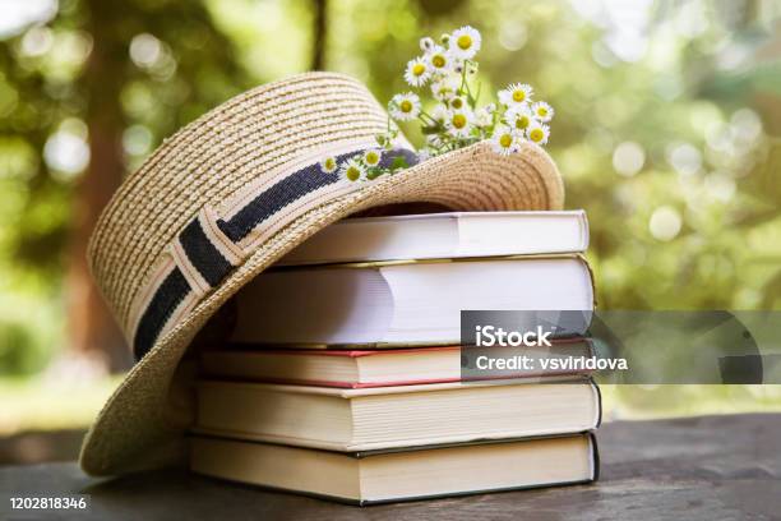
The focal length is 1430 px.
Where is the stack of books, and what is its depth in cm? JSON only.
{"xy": [397, 362], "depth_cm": 69.9}
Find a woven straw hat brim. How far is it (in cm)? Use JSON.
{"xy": [169, 385], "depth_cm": 79.4}
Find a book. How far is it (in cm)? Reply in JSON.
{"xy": [401, 469], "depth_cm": 70.3}
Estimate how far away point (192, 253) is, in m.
0.74
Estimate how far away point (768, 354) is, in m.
0.82
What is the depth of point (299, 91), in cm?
77.2
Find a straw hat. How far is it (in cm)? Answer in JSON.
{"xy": [253, 226], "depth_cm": 72.3}
